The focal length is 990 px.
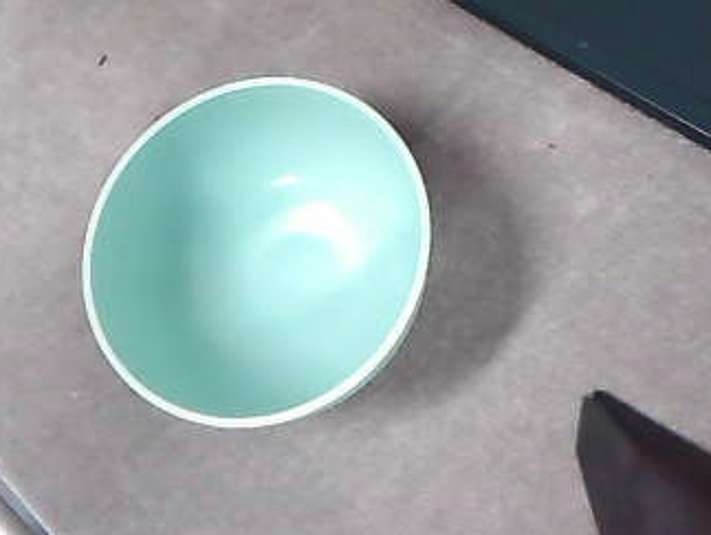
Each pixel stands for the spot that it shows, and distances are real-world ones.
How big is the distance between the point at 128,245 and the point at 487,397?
0.135 metres

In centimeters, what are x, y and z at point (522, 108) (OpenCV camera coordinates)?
(6.2, -5.9, 37.5)

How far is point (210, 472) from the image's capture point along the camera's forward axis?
1.193 feet

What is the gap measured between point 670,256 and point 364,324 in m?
0.105

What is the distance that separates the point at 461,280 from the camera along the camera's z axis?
0.363m

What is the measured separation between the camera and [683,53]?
36.2 centimetres

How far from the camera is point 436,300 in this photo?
36.3cm

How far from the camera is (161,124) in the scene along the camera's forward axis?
13.68 inches

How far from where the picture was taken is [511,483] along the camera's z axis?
33.8cm

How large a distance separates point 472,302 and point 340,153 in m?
0.071

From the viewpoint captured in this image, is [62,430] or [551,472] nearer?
[551,472]

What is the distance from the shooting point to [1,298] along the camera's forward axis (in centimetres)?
40.5

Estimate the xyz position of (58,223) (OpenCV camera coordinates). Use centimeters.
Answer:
(-12.5, -1.8, 40.9)

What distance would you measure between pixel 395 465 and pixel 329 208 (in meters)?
0.096

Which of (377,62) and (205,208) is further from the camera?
(377,62)

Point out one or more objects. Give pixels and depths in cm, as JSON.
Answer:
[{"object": "teal bowl", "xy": [258, 245], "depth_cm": 37.6}]

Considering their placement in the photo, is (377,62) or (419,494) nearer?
(419,494)

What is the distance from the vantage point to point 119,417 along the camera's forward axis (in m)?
0.378
